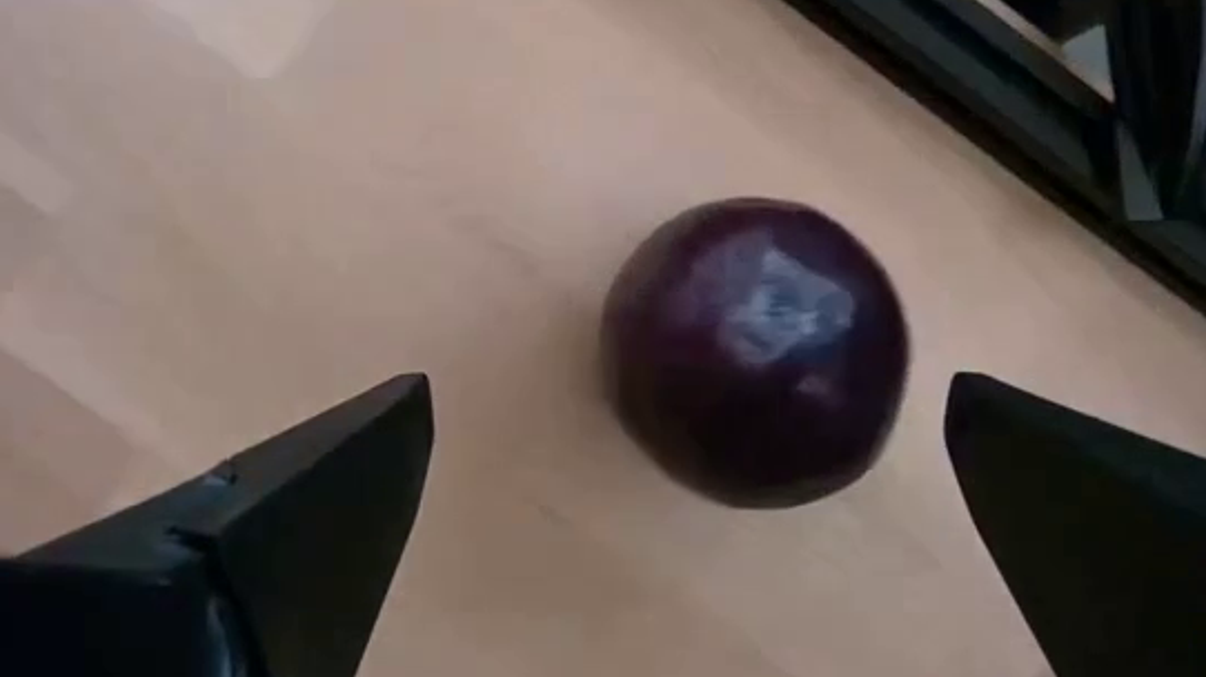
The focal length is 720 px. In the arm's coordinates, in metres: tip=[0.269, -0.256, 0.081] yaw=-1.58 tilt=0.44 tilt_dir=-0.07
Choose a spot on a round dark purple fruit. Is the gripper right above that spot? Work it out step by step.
Round dark purple fruit: at (755, 352)
Going straight down, the gripper lands at: (663, 407)
Offset right in the image: about 0.018 m
Offset up in the image: about 0.011 m
Image right, in the arm's axes = (cos(yaw), sin(yaw)) = (cos(-1.58), sin(-1.58)) = (-0.009, -1.000)
Image up, in the arm's axes = (-sin(yaw), cos(yaw)) = (1.000, -0.009)
Move = offset right * image right + offset up * image up = 0.018 * (-0.009, -1.000) + 0.011 * (1.000, -0.009) = (0.011, -0.018) m
New position = tip + move = (0.269, -0.256) + (0.011, -0.018) = (0.280, -0.274) m
Distance to move = sqrt(0.011^2 + (-0.018)^2) = 0.021 m
Lined up (within 0.02 m)? 0.021 >= 0.02, so no
